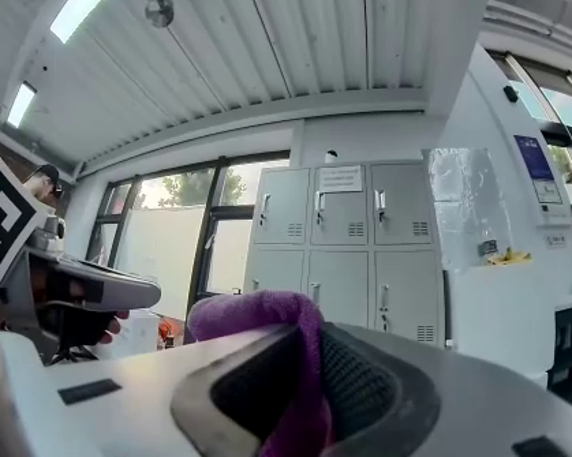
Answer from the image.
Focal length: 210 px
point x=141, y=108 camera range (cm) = 194
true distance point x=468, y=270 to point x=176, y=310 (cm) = 234
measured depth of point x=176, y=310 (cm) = 194
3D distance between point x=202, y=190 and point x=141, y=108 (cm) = 122
